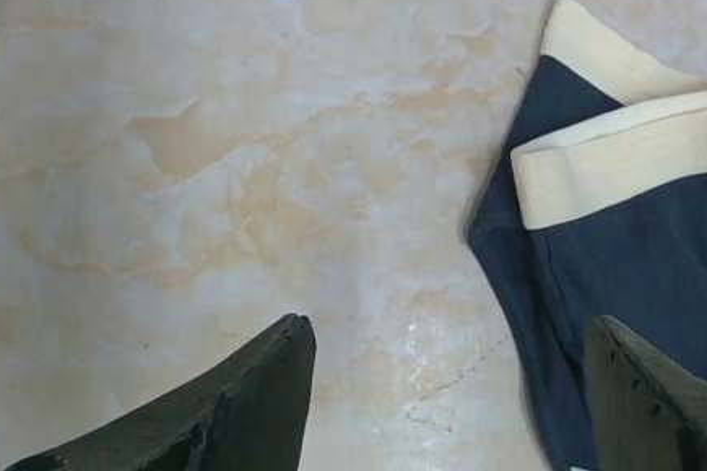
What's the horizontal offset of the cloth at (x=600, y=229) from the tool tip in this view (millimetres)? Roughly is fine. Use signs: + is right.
77
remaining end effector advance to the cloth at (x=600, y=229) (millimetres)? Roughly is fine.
149
